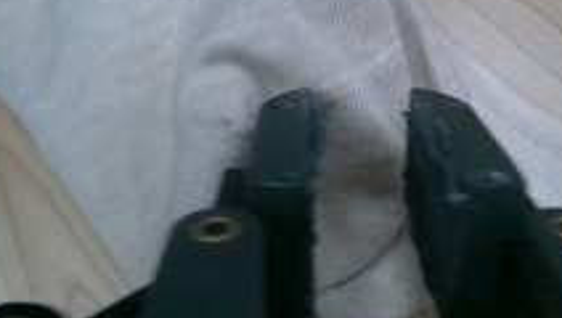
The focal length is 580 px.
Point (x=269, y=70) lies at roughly 10.1 cm from the camera.
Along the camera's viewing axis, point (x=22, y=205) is 15.5 cm out.
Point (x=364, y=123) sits 9.7 cm from the camera.
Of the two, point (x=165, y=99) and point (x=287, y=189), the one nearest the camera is point (x=287, y=189).
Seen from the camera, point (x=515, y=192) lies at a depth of 7.1 cm.
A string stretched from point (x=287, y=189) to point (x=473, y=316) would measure 2.9 cm.
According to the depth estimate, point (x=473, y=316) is 7.5 cm from the camera.
